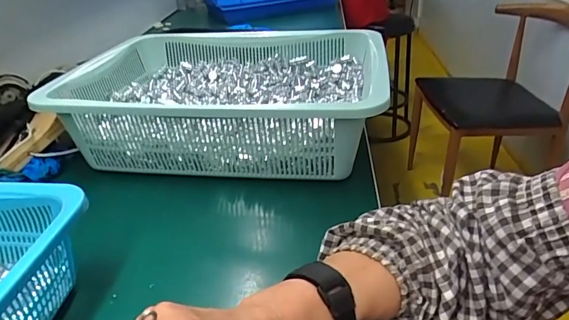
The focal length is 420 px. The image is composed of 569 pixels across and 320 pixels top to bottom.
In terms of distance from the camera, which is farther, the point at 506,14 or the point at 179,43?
the point at 506,14

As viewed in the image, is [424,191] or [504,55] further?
[424,191]

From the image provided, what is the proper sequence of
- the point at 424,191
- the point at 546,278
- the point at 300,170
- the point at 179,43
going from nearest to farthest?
the point at 546,278, the point at 300,170, the point at 179,43, the point at 424,191

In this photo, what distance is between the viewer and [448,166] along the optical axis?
1.597 m

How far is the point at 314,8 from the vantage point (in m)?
1.566

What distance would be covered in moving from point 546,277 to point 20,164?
0.612 meters

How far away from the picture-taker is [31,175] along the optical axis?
560mm

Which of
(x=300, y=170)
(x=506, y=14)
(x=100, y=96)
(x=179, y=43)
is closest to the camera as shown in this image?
(x=300, y=170)

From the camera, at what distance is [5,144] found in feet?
2.025

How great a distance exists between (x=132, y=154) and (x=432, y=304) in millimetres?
395

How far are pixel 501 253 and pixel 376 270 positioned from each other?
0.317 ft

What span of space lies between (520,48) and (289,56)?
1.535m

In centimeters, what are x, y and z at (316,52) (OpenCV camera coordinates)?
(5.5, -18.4, 71.6)

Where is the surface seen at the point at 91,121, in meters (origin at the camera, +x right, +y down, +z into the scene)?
(-0.234, -0.047, 0.506)

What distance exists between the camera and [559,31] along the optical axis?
1.761 m

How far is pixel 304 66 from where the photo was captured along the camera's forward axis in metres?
0.725

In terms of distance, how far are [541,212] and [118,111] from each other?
0.426 m

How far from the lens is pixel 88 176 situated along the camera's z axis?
22.70 inches

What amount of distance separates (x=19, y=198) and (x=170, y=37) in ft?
1.514

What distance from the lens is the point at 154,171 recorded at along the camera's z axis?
1.821 feet

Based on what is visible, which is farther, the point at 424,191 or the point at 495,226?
the point at 424,191

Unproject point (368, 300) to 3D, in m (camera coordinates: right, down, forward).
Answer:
(0.061, 0.102, 0.302)

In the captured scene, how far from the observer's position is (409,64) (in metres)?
2.299
